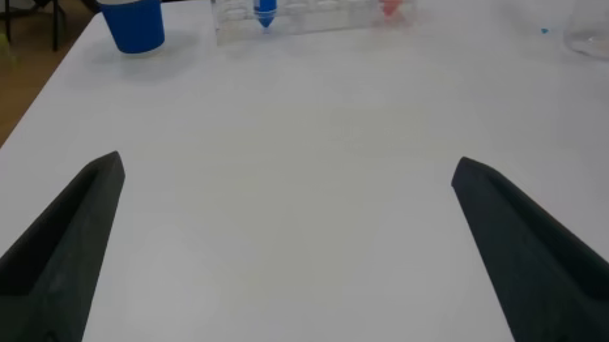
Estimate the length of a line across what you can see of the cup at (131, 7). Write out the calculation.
Actual span ≈ 6.5 cm
Endpoints: (102, 12), (160, 4)
Span in the image = √((160 - 102)² + (12 - 4)²) = 59 px
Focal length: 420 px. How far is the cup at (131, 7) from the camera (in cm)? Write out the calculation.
Depth = focal length · actual span / span in the image = 420 · 6.5 / 59 = 46.3 cm
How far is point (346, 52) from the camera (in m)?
0.467
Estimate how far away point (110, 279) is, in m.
0.273
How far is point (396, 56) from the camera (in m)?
0.449
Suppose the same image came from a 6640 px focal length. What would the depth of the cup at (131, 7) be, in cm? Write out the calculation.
Depth = focal length · actual span / span in the image = 6640 · 6.5 / 59 = 731.5 cm
